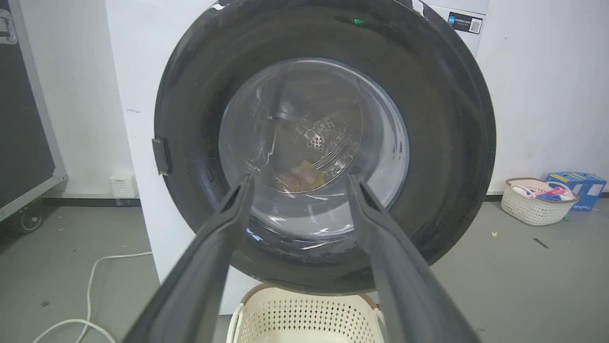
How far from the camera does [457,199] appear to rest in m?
0.340

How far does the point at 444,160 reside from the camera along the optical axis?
0.340 metres

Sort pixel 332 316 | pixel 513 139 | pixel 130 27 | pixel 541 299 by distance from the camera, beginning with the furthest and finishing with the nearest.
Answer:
pixel 513 139 → pixel 541 299 → pixel 332 316 → pixel 130 27

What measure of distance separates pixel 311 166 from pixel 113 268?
0.761 metres

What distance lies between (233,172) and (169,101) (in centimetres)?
16.3

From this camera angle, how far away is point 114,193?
0.995m

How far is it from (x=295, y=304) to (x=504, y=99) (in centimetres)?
124.9

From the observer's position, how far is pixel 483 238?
984 mm

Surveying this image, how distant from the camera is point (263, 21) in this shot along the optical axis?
317 mm

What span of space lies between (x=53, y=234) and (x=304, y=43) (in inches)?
46.57

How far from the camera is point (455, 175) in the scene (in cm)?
33.7

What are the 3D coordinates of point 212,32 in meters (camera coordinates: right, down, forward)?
(-0.130, -0.190, 0.324)

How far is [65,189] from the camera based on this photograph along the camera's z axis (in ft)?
3.199

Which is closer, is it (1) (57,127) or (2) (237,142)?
(2) (237,142)

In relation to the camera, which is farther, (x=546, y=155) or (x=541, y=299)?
(x=546, y=155)

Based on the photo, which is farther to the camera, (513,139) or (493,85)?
(513,139)

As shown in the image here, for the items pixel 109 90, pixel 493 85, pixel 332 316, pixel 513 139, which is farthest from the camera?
pixel 513 139

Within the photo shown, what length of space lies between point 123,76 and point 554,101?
169.0cm

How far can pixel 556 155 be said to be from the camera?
1.214 meters

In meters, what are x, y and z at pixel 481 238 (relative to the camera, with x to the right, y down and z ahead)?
(0.769, 0.312, 0.984)

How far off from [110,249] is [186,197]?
0.664 metres

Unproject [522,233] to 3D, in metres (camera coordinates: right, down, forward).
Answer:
(0.997, 0.305, 1.022)

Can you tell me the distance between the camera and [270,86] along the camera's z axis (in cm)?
39.8
